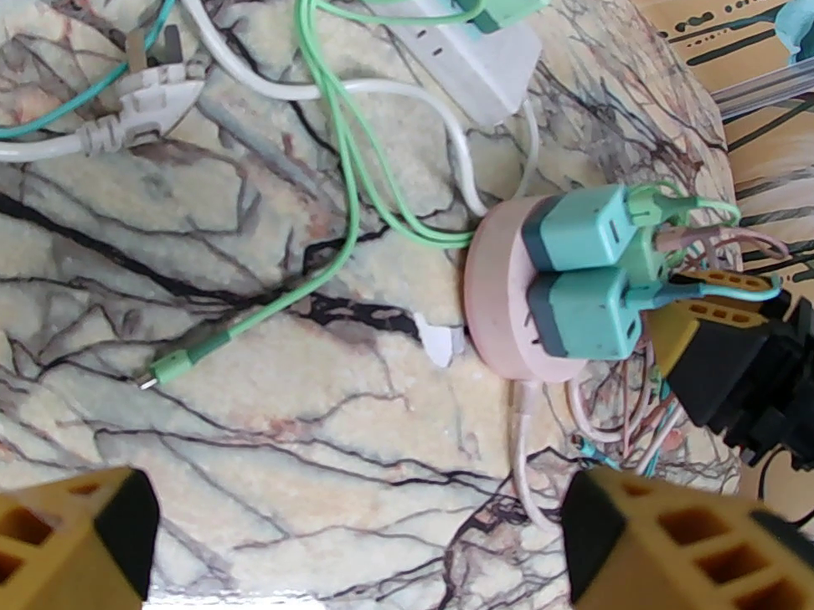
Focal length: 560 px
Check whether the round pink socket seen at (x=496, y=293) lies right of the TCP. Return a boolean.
True
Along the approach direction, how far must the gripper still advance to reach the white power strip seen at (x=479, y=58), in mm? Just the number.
227
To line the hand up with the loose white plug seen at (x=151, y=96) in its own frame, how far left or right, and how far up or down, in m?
left by 0.061 and up by 0.042
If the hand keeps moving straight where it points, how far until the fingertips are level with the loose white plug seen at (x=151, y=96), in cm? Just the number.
11.8
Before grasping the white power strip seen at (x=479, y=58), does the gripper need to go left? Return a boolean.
False
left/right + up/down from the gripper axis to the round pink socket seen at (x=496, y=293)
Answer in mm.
right by 74 and down by 63
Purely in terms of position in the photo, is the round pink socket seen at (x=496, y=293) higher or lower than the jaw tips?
Higher
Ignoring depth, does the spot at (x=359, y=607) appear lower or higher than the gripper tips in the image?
Lower
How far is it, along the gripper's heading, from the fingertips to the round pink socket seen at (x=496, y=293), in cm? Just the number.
15.2
